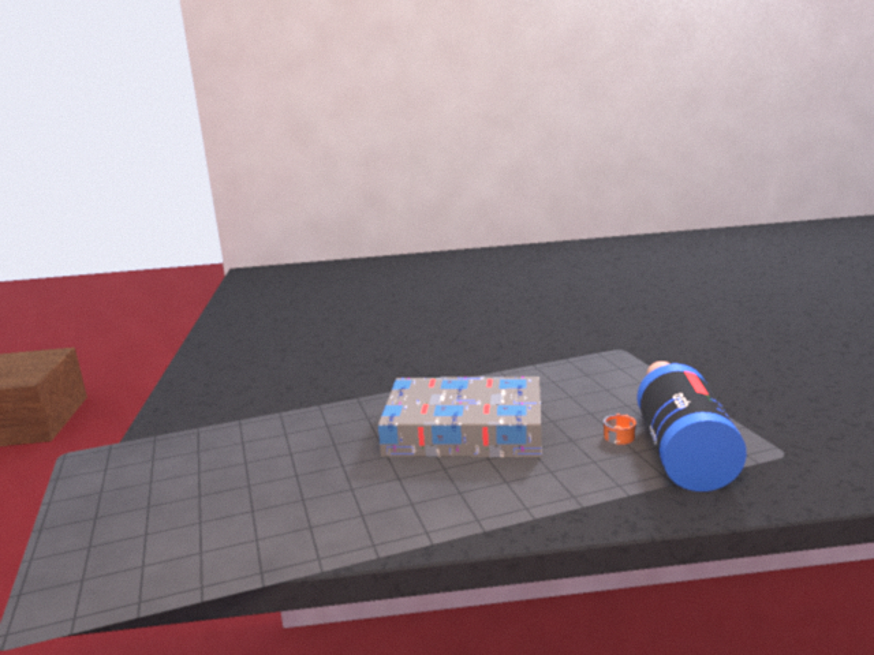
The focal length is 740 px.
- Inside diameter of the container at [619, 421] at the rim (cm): 2.8
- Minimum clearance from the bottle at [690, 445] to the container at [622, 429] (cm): 0.8
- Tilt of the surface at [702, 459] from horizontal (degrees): 90
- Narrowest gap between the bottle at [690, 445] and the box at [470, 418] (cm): 9.8
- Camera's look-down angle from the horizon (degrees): 20
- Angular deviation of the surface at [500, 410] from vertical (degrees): 90
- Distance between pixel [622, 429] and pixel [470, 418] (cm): 14.9
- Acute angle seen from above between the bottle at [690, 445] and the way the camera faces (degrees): 5
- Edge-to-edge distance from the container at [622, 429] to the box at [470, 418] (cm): 6.3
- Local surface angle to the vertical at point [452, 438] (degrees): 0
